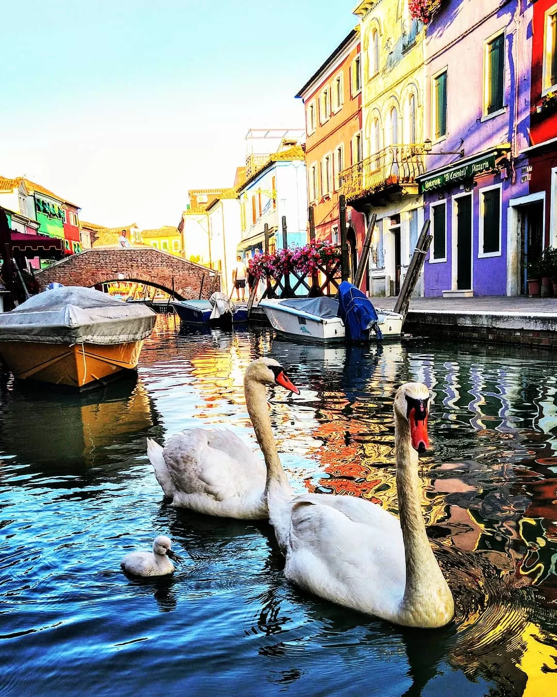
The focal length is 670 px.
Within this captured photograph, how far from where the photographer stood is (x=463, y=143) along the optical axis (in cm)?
1819

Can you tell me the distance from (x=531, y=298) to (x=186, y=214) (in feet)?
182

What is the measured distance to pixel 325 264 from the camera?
20219 millimetres

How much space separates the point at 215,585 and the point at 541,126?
14051mm

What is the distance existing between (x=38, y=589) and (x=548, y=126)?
14.3 m

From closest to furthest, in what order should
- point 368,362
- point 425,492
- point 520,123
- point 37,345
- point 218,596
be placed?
point 218,596 → point 425,492 → point 37,345 → point 368,362 → point 520,123

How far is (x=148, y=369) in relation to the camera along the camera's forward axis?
13.0 metres

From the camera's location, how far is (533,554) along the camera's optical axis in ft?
11.7

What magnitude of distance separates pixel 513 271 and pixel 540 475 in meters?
12.0

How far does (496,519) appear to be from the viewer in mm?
4086

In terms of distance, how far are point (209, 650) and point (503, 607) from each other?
134cm

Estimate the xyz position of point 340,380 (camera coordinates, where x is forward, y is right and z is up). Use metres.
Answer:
(9.78, 0.90, -0.47)

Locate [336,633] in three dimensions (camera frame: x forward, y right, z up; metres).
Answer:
(2.94, 0.25, -1.26)

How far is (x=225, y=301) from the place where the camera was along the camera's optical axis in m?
25.7

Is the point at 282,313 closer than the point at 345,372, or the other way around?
the point at 345,372

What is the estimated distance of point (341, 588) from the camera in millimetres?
3057

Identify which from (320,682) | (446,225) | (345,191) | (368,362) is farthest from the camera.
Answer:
(345,191)

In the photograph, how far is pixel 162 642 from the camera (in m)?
2.94

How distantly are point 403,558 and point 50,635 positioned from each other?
5.40 ft

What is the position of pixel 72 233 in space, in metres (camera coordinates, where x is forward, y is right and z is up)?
(75.69, -23.31, 13.02)

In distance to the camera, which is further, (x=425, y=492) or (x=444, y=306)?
(x=444, y=306)

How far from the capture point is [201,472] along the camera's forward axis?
430 centimetres

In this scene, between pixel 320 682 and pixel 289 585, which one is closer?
pixel 320 682
